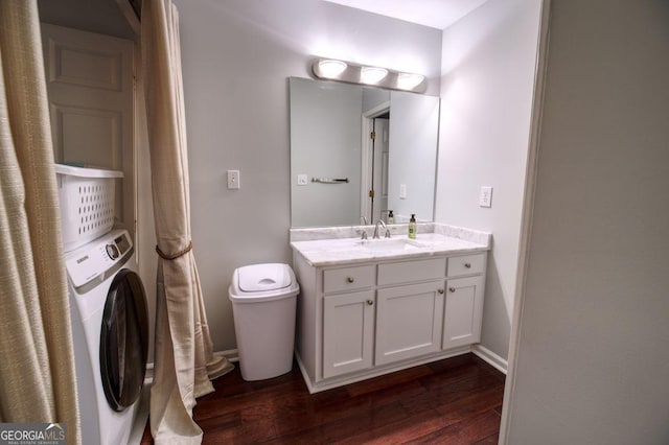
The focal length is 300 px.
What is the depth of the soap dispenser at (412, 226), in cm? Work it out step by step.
Edges: (412, 213), (412, 239)
Physical size ≈ 19.5 cm
Size in the image = 239 − 213 = 26 px
Depth = focal length × physical size ÷ size in the image = 300 × 19.5 ÷ 26 = 225.0 cm
